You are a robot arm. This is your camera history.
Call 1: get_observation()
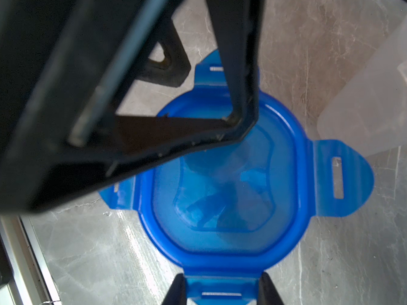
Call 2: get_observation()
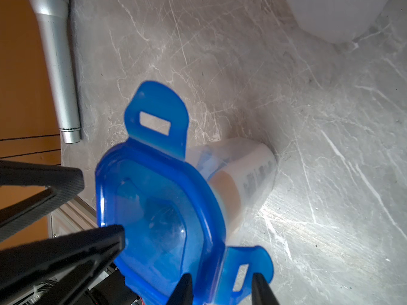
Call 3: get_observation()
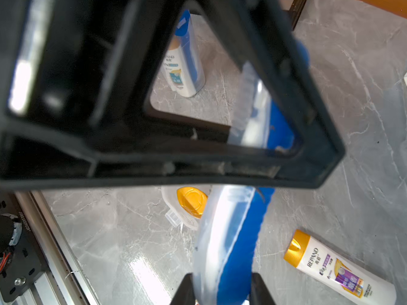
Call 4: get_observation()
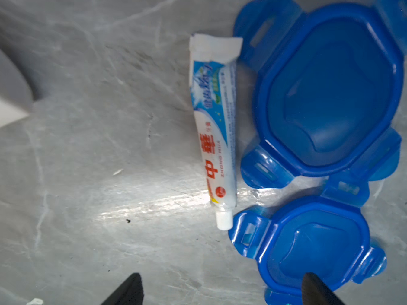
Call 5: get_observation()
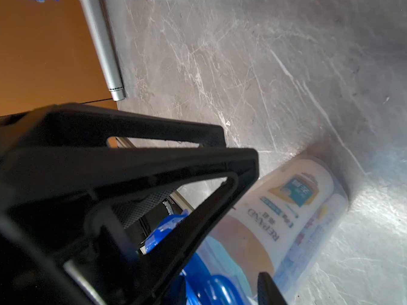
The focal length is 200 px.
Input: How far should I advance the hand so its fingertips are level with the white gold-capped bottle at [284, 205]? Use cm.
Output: About 4.9 cm
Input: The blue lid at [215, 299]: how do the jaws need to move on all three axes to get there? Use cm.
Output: Left 0.4 cm / down 0.2 cm / back 0.6 cm
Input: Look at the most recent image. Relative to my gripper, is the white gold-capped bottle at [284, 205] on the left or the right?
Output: Right
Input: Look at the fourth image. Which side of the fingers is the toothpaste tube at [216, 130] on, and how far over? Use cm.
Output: Left 0.4 cm
